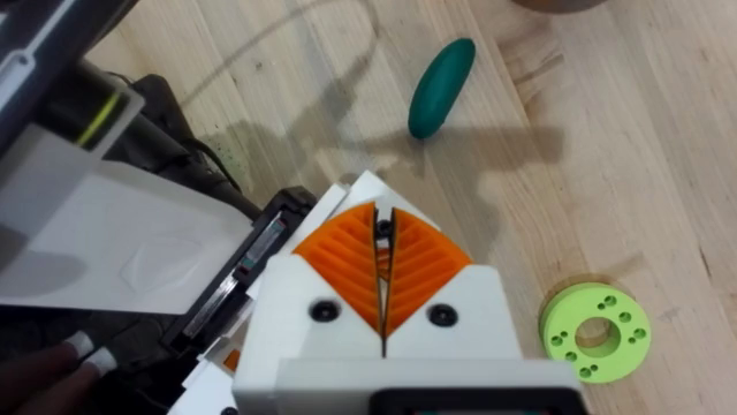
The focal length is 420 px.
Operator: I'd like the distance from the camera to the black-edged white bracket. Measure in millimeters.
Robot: 214
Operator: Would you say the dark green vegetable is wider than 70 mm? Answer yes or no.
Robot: No
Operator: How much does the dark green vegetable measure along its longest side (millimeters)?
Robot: 90
